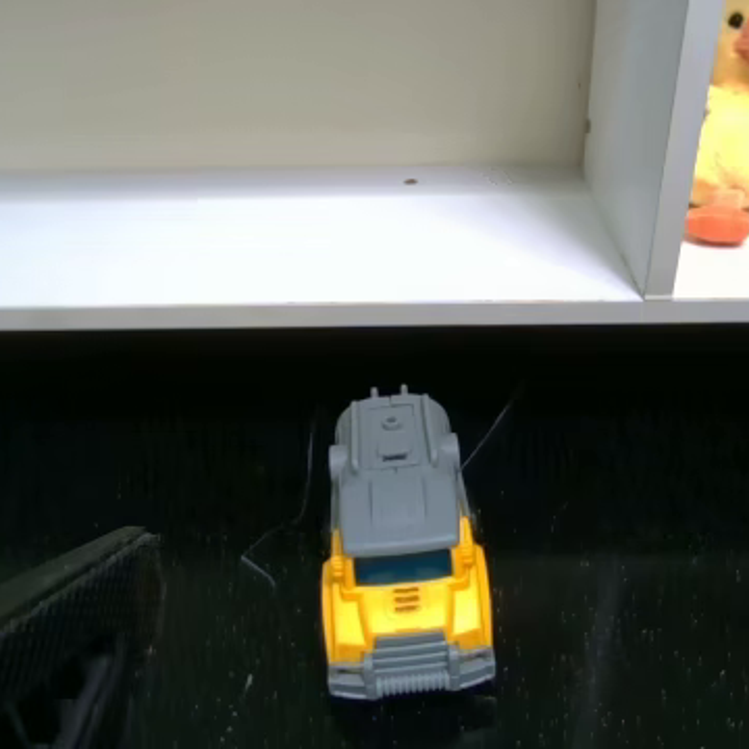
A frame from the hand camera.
**If a laser pointer held at the yellow toy truck put its dot on the yellow duck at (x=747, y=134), in which direction across the image was it shining, right or left?**
right

**When a scanner sweeps this picture from top to bottom, does it reach the yellow toy truck earlier than the yellow duck?**
no

**For a vector drawn from the yellow toy truck to the yellow duck in image coordinates, does its horizontal component point left or right?**
right

**If a radar at the camera scanned the scene, which of the yellow duck or the yellow toy truck would give the shorter echo delay?**
the yellow toy truck

**Trimming the picture strip by strip from its top, does the yellow toy truck survive longer than the yellow duck?**
yes

**Suppose you skip the yellow duck except when it is farther from the camera than the yellow toy truck. Do you skip the yellow duck?**
no

